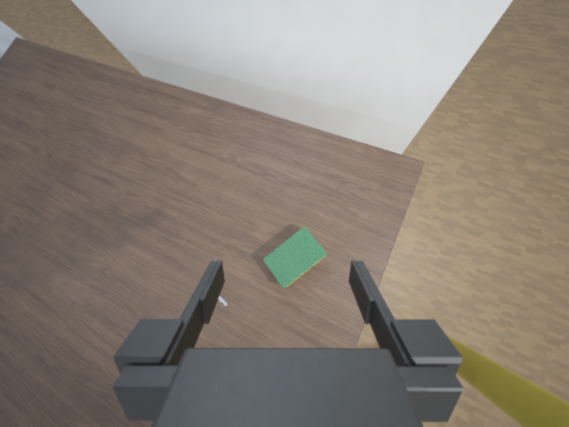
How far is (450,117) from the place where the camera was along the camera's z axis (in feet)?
3.569

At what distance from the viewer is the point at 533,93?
1.049 meters

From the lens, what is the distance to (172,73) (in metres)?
1.011

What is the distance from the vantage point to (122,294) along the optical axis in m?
0.473

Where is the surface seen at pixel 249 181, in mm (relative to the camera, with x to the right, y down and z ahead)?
(-76, -68, 484)

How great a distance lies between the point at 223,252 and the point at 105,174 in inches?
14.71

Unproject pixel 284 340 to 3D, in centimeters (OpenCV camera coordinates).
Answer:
(-0.1, 22.9, 40.3)

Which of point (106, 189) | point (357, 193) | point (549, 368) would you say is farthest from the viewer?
point (549, 368)

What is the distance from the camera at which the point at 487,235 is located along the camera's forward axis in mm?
950

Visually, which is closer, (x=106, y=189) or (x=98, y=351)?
(x=98, y=351)

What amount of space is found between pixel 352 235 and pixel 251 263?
20.5 cm

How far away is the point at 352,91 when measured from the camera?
0.665m

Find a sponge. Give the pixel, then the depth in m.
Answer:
(294, 257), 0.392 m

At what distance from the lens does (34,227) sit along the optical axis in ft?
1.806

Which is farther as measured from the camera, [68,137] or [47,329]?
[68,137]

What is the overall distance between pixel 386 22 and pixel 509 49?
3.956 ft

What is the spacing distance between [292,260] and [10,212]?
2.445 ft

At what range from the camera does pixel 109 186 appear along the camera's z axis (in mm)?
541
